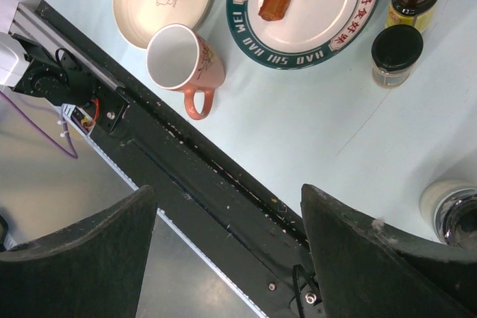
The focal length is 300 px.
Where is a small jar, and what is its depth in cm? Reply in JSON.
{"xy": [398, 43], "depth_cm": 26.0}
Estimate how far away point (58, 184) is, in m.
0.623
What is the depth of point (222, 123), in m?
0.454
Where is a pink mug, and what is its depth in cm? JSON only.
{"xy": [171, 54], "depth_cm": 39.8}
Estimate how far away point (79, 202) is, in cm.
59.6
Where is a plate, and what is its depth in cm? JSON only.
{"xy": [291, 43], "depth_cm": 39.8}
